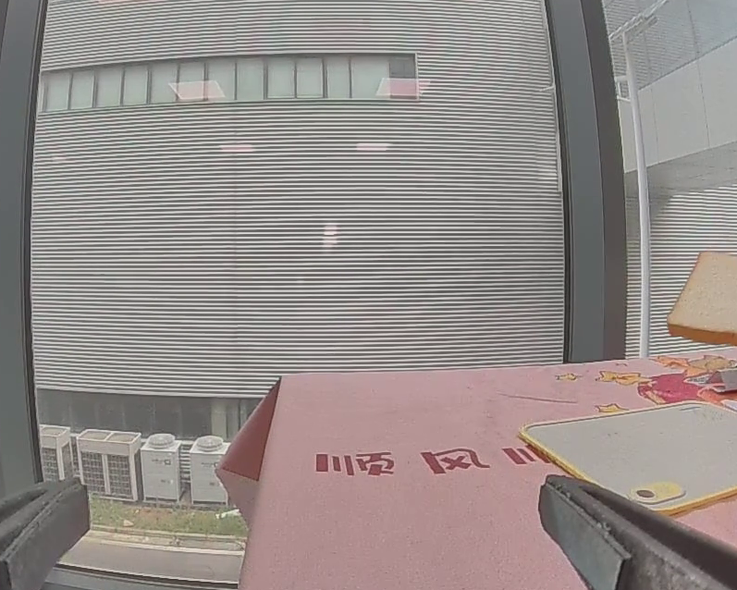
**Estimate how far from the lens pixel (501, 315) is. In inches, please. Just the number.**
48.1

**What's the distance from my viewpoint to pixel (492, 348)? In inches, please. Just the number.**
48.2

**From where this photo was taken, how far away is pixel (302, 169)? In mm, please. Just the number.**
1135

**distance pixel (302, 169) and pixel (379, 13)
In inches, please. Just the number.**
18.3

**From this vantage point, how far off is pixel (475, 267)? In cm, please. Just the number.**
120.3

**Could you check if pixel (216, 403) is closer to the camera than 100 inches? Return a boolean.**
true

